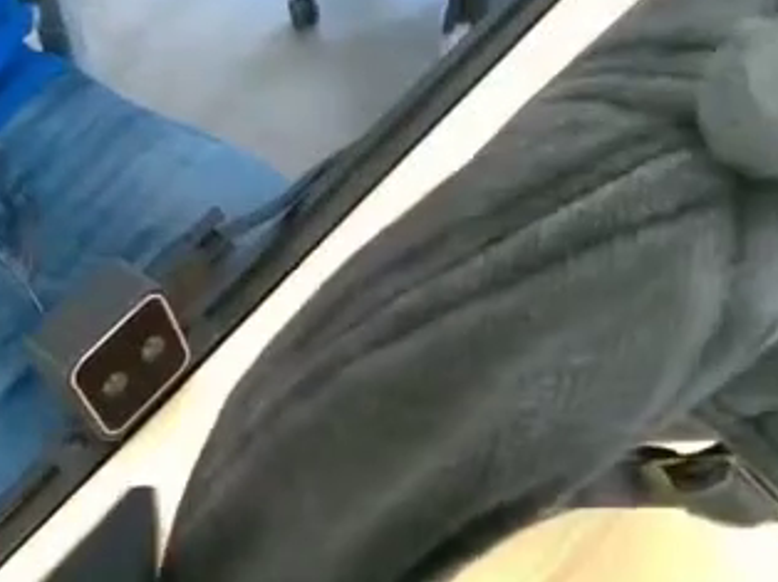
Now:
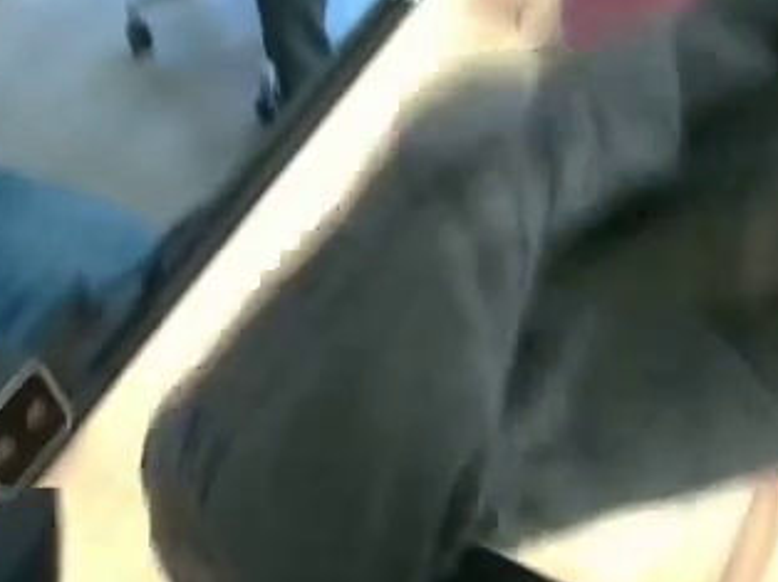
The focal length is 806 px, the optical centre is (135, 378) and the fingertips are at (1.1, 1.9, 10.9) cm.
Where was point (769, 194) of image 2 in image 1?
out of view
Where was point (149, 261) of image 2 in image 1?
[288, 199]
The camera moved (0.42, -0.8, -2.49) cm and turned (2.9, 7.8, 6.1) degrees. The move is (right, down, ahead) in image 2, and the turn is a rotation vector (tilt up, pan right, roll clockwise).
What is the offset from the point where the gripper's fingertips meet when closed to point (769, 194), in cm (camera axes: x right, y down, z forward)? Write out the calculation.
In image 1: out of view, so can't triangulate
Estimated depth ≈ 10.7 cm
Right of the camera = (x - centre x) * depth / focal length = (769 - 135) * 10.7 / 806 = 8.4 cm
Down from the camera = (y - centre y) * depth / focal length = (194 - 378) * 10.7 / 806 = -2.4 cm
From the fingertips = (right, down, depth) - fingertips = (8.4, -2.4, 10.7) - (1.1, 1.9, 10.9) = (7.3, -4.3, -0.2) cm
If I closed now, would that point be between the fingertips? no
